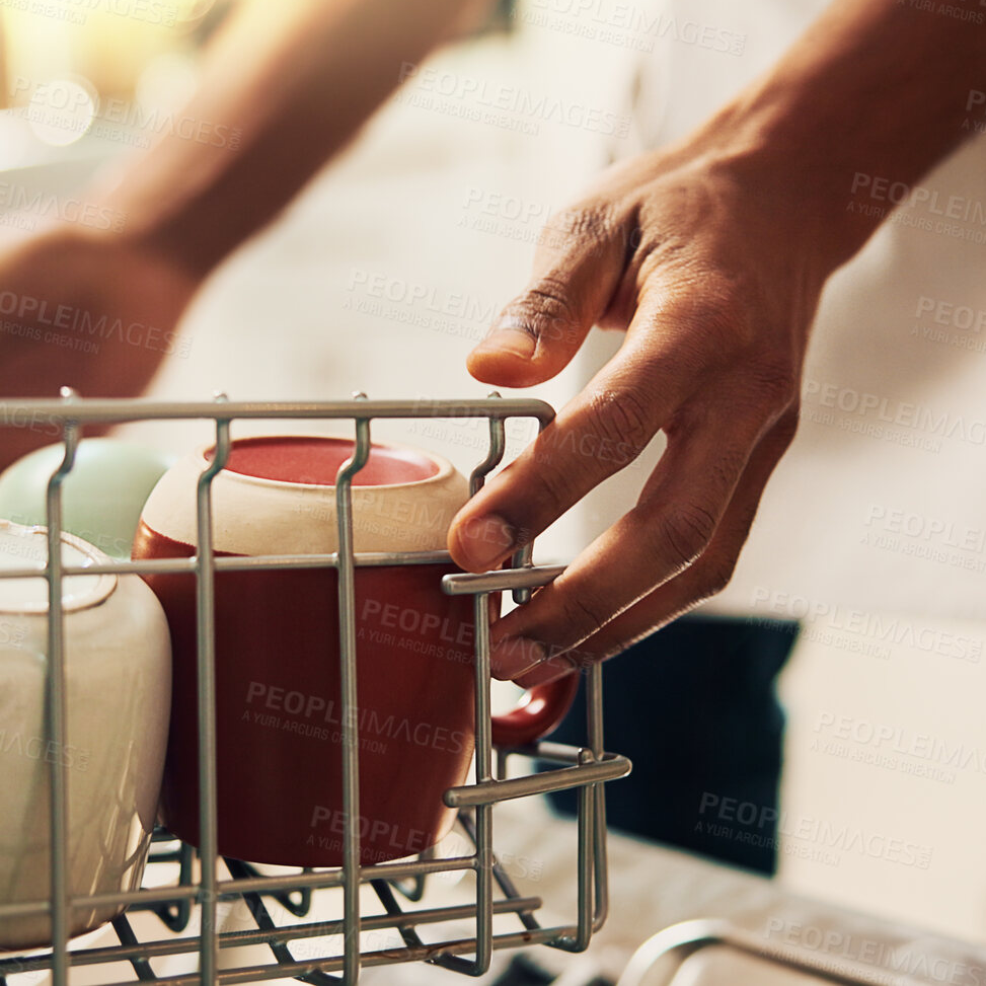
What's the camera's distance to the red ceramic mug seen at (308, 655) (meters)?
0.370
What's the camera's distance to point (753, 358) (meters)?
0.438
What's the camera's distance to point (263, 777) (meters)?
0.378
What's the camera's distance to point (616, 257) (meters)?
0.458
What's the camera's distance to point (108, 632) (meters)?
0.352
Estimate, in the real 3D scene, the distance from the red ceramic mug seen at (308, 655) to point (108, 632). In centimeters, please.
4.7
